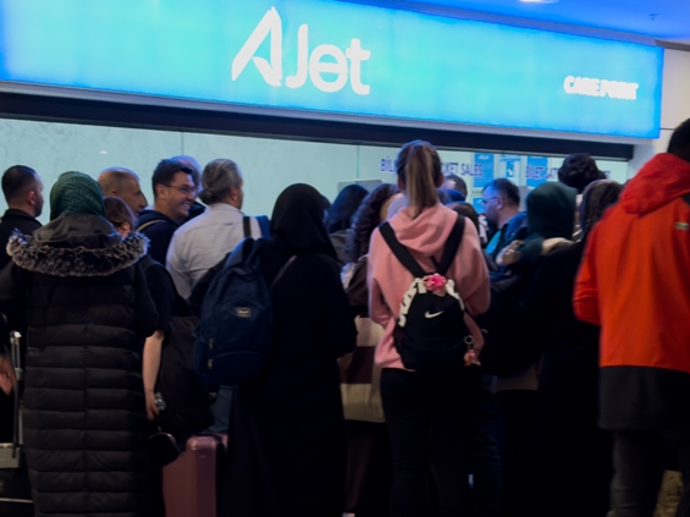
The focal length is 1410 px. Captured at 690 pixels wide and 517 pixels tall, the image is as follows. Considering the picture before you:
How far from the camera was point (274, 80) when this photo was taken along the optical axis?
30.7ft

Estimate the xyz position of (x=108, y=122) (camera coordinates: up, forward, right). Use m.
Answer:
(0.84, 8.81, -1.46)

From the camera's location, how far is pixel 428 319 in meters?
5.40

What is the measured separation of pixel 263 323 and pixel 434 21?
5484mm

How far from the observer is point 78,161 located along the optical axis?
344 inches

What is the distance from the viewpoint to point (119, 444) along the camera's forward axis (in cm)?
533

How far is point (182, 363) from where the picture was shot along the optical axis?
6.03 meters

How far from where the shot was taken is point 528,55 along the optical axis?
11307mm

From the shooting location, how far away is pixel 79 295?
5.39 meters

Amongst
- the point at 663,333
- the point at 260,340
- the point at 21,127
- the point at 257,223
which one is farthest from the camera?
the point at 21,127

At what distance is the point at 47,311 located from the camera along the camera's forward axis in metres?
5.41

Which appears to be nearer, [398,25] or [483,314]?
[483,314]

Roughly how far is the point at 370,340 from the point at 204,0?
365cm

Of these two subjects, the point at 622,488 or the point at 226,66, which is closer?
the point at 622,488

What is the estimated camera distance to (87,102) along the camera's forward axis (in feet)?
28.2

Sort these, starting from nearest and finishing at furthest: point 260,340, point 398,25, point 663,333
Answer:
point 663,333, point 260,340, point 398,25

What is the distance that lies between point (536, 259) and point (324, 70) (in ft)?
14.0

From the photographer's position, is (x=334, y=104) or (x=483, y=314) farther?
(x=334, y=104)

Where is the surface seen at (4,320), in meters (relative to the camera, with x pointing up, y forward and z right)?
(-0.24, 5.50, -1.31)

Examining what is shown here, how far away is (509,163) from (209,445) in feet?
19.5

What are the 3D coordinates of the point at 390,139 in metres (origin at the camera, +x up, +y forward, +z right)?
(0.89, 10.60, 0.34)

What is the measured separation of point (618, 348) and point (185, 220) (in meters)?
3.16

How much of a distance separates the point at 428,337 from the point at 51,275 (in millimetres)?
1434
